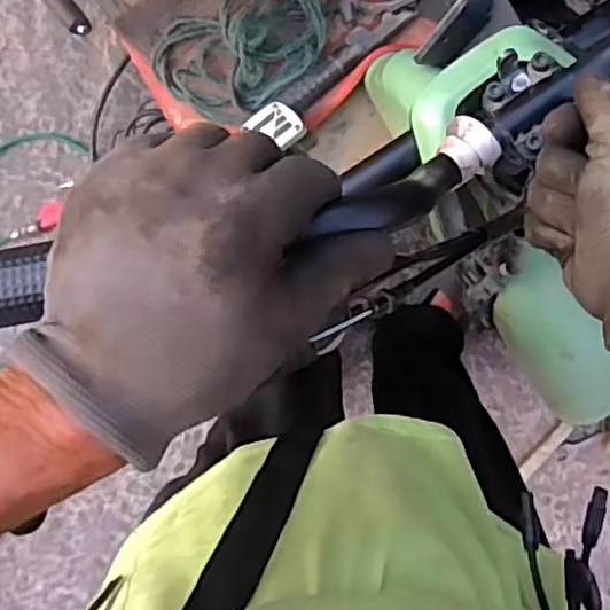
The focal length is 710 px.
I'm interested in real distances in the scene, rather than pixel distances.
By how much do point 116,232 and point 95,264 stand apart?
0.014 meters

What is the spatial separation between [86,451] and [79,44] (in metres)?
1.201

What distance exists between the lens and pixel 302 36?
976 mm

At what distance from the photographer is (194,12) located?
3.319 ft

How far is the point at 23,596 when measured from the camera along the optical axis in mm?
1514

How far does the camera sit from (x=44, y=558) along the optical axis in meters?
1.502

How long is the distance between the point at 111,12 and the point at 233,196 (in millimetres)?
911

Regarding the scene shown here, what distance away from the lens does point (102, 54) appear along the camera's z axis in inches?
51.42

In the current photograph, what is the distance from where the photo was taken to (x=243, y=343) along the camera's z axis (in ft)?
0.912

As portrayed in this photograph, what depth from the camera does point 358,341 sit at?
1.355m

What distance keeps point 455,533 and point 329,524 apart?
0.259 feet

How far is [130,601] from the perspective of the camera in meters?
0.534

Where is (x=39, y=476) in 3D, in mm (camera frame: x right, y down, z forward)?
(-85, 52, 278)

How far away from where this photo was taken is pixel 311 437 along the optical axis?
0.583m

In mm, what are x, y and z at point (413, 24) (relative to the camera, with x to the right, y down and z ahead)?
(155, -409, 969)

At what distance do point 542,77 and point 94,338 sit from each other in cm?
30.7

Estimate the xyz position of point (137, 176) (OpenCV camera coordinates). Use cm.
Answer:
(-6.2, -5.2, 28.2)
